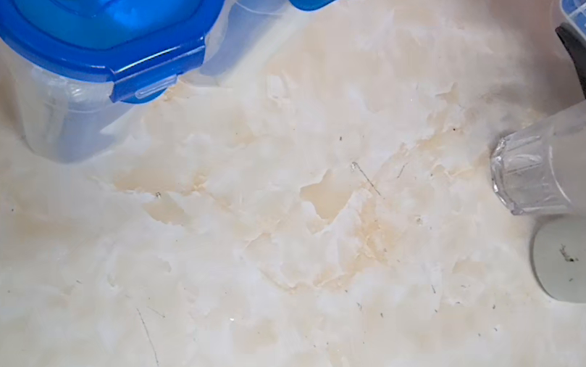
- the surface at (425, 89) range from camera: 40 centimeters
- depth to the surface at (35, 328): 24 centimeters
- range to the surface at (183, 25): 15 centimeters
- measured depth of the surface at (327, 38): 36 centimeters
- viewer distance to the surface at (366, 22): 39 centimeters
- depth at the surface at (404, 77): 39 centimeters
